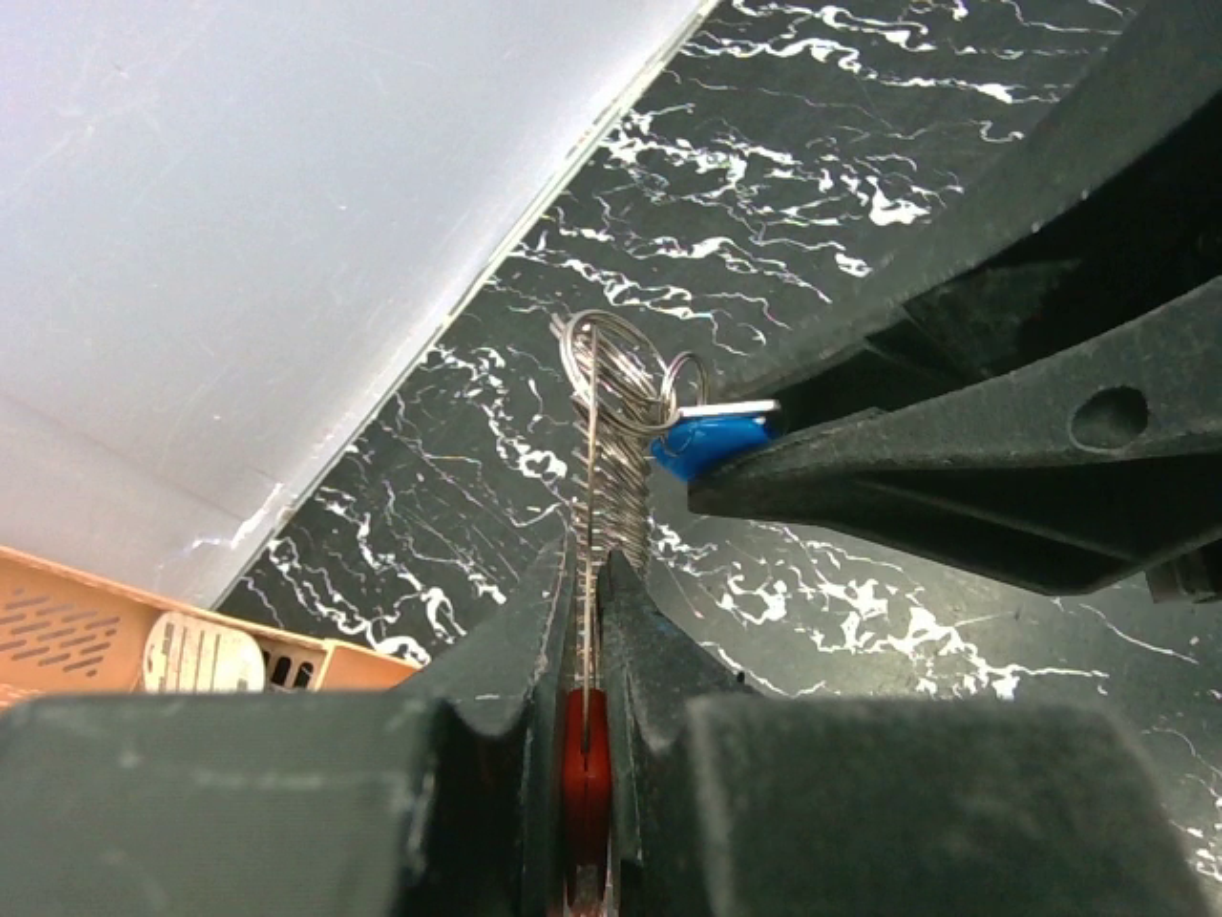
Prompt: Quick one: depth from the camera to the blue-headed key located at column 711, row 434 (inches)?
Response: 5.6 inches

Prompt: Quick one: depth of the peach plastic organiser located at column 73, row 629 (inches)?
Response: 22.0 inches

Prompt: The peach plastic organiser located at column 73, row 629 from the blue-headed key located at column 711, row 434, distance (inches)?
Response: 23.8 inches

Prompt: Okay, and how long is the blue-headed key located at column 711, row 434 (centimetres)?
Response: 2.5 centimetres

